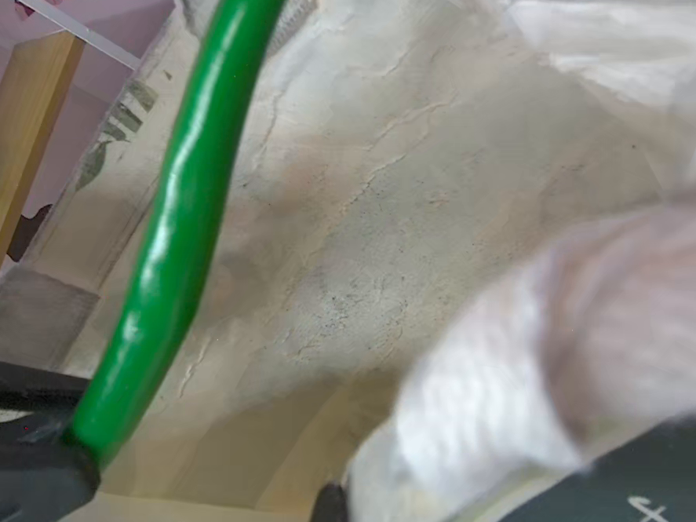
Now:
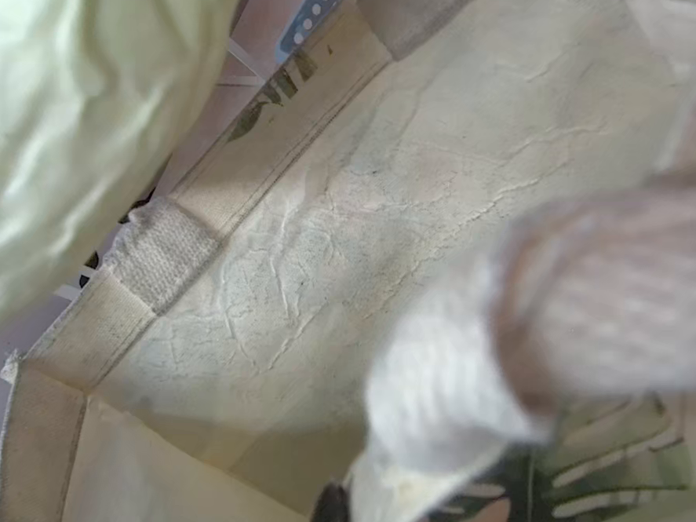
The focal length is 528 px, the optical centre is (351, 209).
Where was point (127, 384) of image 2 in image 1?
hidden
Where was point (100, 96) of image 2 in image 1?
moved
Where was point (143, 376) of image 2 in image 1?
hidden
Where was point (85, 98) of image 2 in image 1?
moved
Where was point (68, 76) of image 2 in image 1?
moved
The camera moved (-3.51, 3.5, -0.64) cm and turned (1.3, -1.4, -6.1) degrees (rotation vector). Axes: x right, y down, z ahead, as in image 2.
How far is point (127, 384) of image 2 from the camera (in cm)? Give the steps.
Same point in image 1: hidden, so can't triangulate
Estimated depth ~ 25.4 cm
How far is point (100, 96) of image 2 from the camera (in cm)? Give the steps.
Same point in image 1: it moved, so can't triangulate
Estimated depth ~ 7.8 cm
